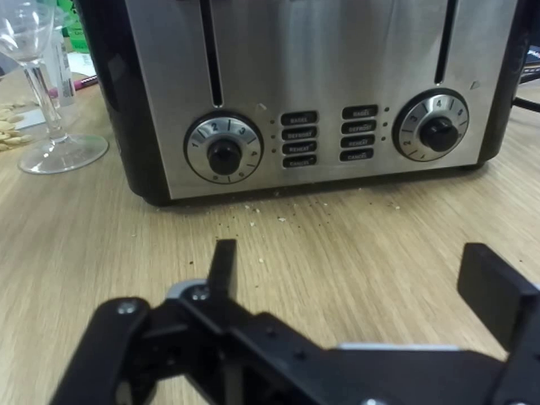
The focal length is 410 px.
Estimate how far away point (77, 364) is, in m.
0.09
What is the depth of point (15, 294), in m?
0.24
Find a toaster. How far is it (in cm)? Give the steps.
Position in the image: (271, 93)
Edges: (106, 102), (511, 102)
Apparent span = 511 - 106 = 405 px
Physical span ≈ 26.9 cm
Depth = focal length * physical span / apparent span = 410 * 26.9 / 405 = 27.2 cm
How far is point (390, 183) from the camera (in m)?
0.32
